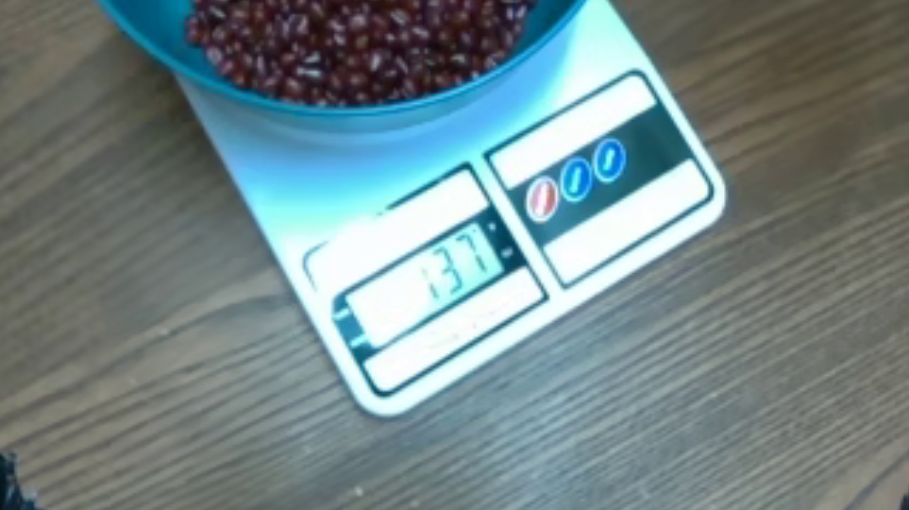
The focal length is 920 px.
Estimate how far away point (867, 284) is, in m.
0.344
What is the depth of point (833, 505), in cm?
32.0
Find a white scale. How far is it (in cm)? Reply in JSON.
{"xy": [451, 225], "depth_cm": 32.2}
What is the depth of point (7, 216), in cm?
33.2
